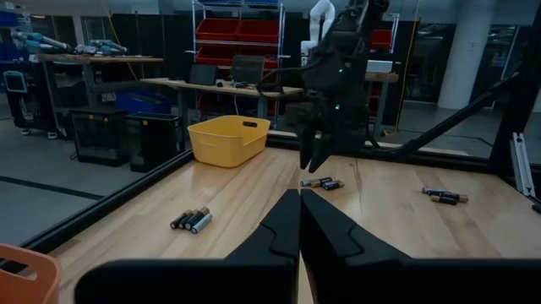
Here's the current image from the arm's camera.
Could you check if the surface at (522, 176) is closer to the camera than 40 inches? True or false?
True.
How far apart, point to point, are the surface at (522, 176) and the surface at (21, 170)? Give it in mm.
Approx. 3324 millimeters.
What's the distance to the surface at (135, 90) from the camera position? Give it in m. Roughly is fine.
Approx. 3.46 meters.
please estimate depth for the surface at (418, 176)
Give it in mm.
Approx. 631 millimeters.
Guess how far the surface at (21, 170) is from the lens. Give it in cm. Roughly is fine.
Approx. 241 centimeters.
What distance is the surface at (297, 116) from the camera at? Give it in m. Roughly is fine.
Approx. 0.49 meters.
